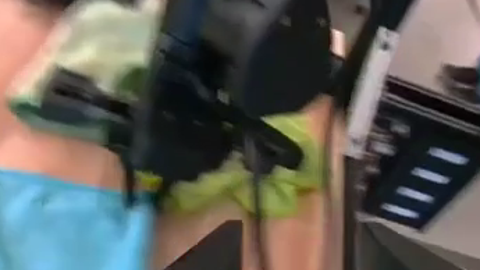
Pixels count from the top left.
(1) Say the blue towel @ <2, 252> is blown rightward. Does it drift toward the edge or the middle of the image?
Solution: the middle
(2) To slide the blue towel @ <2, 252> toward the centre of the photo, which side of it should you push on, right or left?
Solution: left
